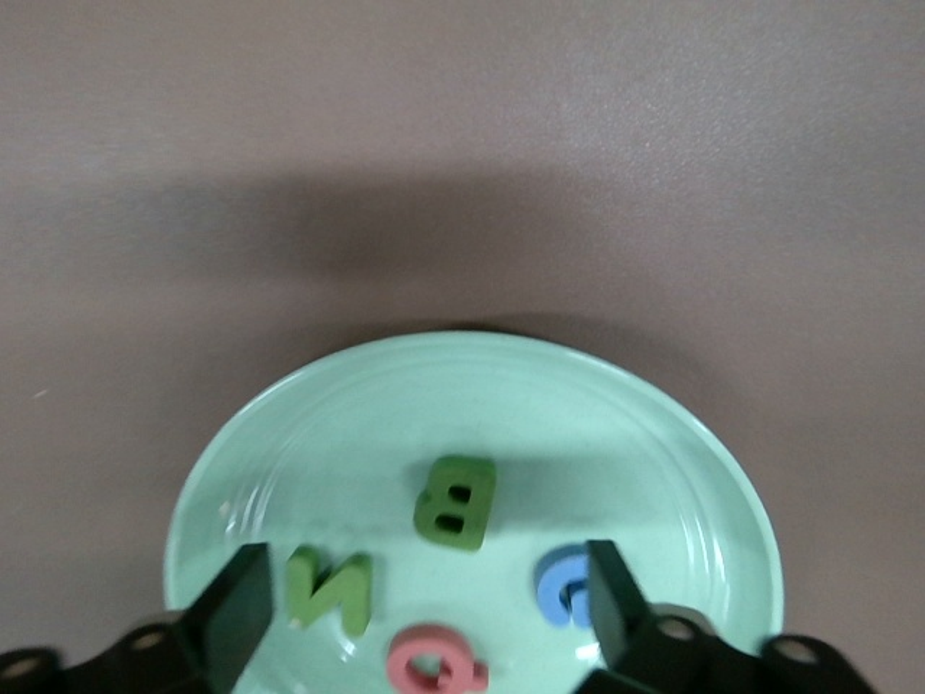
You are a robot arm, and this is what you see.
### How far vertically does the plate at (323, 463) sit from the gripper's forward line, in the gripper's own frame? Reply in plain English.
I'd say 1.7cm up.

### Determine the left-right offset of the plate from the fingertips. Reply in plain English.
It's 3.8cm to the left.

### Advance the TCP 5.3cm along its approach direction: would it remain short of the plate?
no

